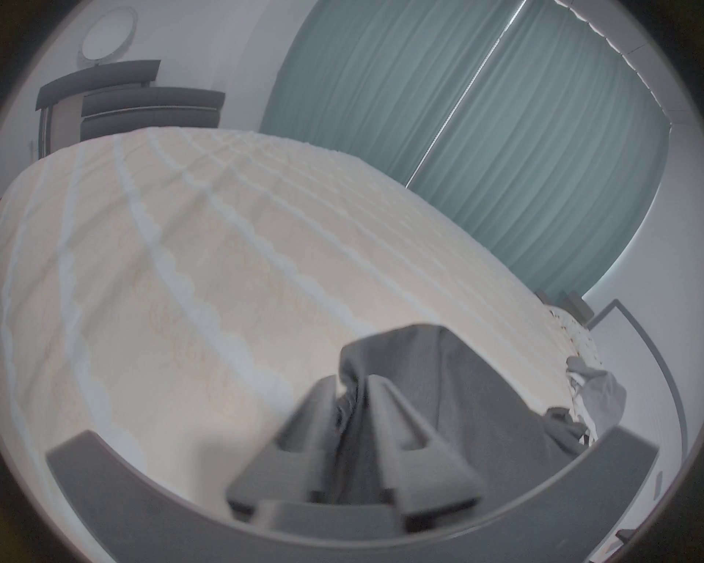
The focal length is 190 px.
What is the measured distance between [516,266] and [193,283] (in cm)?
171.1

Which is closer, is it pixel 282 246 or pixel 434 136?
pixel 282 246

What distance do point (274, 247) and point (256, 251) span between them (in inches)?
0.71

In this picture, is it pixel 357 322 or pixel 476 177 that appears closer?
pixel 357 322

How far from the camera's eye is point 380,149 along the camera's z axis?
1248mm

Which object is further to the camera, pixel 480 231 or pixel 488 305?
pixel 480 231

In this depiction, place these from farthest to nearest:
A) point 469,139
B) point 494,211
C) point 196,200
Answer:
point 494,211
point 469,139
point 196,200

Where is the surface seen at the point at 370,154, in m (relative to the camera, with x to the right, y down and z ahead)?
(0.145, -0.978, 1.295)

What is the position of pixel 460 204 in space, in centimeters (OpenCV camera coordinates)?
(77.1, -54.6, 118.0)

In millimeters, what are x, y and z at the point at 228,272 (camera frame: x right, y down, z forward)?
(-87, -6, 121)

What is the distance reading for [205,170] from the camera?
19.7cm

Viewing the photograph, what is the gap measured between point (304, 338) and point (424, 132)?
4.990ft

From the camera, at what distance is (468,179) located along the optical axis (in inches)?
42.43

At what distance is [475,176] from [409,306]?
137.5 cm

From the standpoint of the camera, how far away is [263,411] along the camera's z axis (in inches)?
3.00

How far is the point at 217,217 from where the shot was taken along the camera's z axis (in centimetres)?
15.1

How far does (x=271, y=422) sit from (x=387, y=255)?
0.719ft

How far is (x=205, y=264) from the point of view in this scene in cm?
11.5

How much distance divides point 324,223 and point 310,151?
0.514 metres

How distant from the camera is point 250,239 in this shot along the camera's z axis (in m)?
0.153

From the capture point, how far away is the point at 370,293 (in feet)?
0.581

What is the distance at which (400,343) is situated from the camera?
0.434ft

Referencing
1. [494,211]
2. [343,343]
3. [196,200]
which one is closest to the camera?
[343,343]
